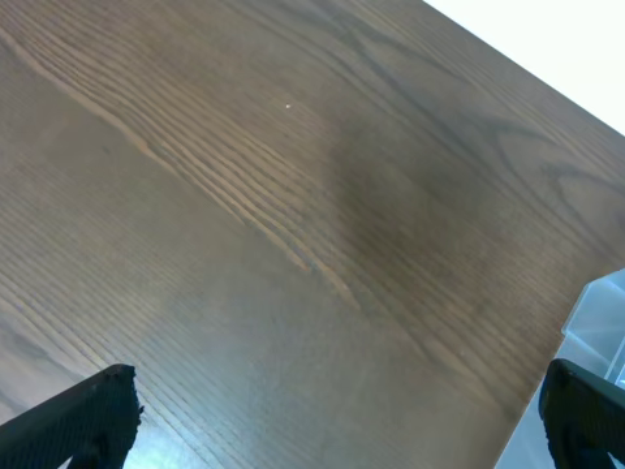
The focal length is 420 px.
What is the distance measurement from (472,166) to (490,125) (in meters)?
0.057

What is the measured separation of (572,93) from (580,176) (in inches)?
4.12

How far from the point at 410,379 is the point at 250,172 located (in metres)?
0.250

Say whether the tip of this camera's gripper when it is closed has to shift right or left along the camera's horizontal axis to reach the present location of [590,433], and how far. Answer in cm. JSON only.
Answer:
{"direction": "right", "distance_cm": 4.5}

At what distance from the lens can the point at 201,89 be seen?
44.6cm

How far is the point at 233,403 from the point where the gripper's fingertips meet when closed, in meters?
0.301

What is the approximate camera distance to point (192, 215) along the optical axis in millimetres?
408

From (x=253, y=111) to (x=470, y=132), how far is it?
0.776ft

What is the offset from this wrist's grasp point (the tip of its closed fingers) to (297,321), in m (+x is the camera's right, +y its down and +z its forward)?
(-0.017, 0.045, 0.294)

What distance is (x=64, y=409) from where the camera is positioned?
78 mm

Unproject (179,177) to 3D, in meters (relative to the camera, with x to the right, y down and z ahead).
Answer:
(-0.130, -0.055, 0.418)

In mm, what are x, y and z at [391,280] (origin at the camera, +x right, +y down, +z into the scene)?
(76, 45, 406)

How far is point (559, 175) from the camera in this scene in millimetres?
452

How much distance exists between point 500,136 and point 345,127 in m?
0.174

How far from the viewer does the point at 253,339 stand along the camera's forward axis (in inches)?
15.02

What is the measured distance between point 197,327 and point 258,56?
0.292 meters

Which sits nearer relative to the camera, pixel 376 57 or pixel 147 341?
pixel 147 341

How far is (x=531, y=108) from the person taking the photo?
0.473 m

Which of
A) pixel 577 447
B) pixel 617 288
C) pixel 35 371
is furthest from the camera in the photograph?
pixel 617 288

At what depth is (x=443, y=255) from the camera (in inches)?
16.39

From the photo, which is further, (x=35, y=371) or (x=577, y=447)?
(x=35, y=371)

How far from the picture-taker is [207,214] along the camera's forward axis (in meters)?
0.410

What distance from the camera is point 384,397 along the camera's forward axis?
0.376m

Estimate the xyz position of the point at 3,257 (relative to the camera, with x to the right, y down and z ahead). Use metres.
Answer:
(-0.275, 0.020, 0.385)

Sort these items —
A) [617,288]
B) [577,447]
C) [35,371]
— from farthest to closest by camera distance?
[617,288]
[35,371]
[577,447]

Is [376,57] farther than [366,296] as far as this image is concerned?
Yes

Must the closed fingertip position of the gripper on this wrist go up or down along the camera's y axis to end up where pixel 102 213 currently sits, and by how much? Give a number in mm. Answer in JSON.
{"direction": "up", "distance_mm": 54}
